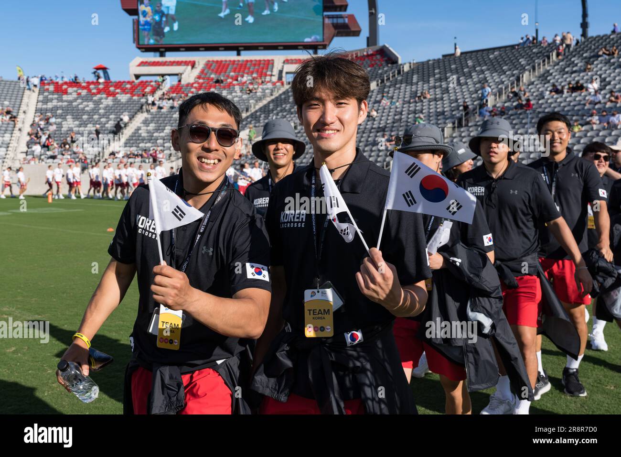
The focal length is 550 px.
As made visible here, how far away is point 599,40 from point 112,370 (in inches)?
1374

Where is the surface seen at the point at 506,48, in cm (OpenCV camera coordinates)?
(1381, -1267, 3891)

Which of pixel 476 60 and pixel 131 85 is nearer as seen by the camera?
pixel 476 60

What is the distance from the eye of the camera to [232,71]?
165ft

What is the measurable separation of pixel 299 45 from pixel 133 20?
50.3ft

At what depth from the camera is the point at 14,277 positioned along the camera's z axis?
8.93m

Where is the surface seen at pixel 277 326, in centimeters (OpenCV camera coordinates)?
(-15, 45, 255)

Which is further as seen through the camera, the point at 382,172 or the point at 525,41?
the point at 525,41

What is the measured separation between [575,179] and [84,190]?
1271 inches

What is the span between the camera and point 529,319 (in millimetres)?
4430

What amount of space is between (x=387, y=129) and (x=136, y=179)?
13.7 meters

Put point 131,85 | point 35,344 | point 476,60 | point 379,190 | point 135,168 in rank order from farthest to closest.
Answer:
1. point 131,85
2. point 476,60
3. point 135,168
4. point 35,344
5. point 379,190

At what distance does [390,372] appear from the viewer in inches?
89.8

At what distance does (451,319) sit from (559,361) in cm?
267

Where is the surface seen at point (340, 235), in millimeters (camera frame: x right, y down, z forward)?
(122, 28, 2248)

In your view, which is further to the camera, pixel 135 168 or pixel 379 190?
pixel 135 168

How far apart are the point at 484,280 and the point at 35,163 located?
36142mm

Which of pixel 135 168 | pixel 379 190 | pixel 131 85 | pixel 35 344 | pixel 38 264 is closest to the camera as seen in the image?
pixel 379 190

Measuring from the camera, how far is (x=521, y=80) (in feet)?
101

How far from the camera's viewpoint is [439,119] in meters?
29.0

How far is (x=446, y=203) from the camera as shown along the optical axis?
220 centimetres

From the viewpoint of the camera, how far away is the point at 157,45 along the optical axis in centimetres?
4981

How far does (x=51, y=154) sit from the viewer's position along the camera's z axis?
35688 mm
